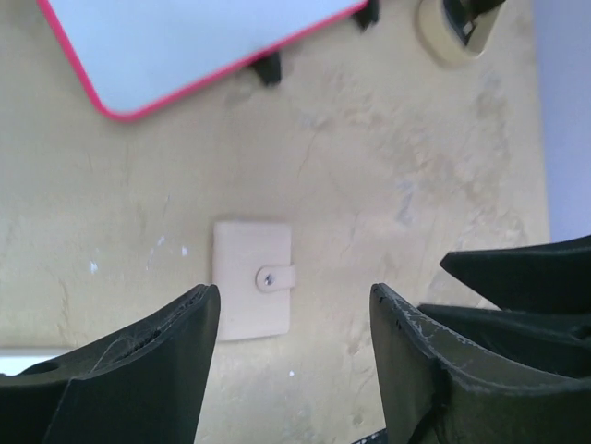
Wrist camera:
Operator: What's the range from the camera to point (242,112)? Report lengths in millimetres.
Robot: It's 384 mm away.
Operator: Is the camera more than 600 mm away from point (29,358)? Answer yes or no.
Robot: No
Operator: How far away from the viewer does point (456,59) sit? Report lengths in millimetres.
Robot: 530 mm from the camera.
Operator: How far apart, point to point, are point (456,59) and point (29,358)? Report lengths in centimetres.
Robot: Approximately 56.9 cm.
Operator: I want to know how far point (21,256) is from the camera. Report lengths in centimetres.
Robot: 29.2 cm, roughly.
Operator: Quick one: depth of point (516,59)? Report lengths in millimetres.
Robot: Estimated at 635 mm.
